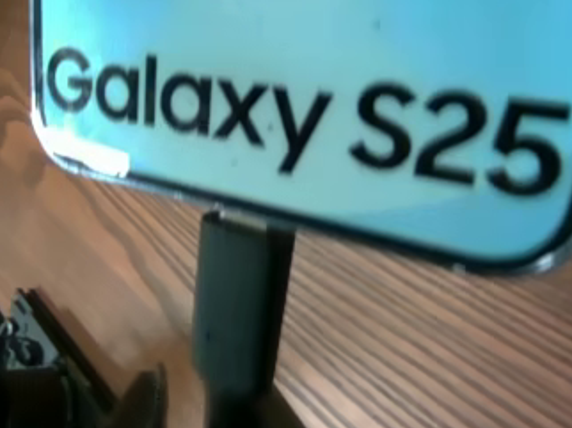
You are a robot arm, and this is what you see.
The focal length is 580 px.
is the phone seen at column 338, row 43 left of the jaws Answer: no
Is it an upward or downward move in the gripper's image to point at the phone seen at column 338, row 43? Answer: up
